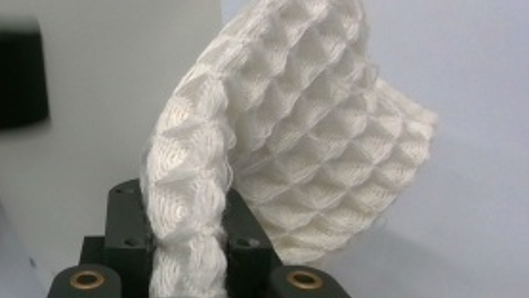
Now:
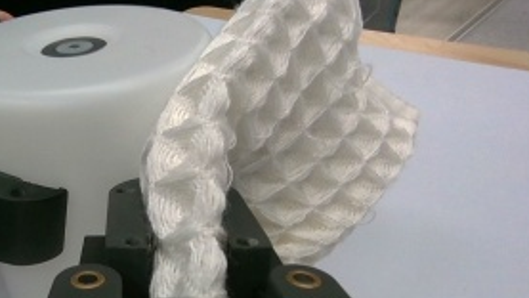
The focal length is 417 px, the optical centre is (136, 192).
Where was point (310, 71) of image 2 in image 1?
moved
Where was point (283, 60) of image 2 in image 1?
moved
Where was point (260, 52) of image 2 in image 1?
moved
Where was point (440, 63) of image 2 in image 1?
out of view
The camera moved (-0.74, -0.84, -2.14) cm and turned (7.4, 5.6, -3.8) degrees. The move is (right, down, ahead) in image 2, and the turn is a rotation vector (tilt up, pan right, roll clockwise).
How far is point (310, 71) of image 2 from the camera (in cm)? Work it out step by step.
Same point in image 1: it moved, so can't triangulate
Depth ≈ 10.9 cm
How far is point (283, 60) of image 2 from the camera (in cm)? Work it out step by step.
Same point in image 1: it moved, so can't triangulate
Depth ≈ 9.8 cm
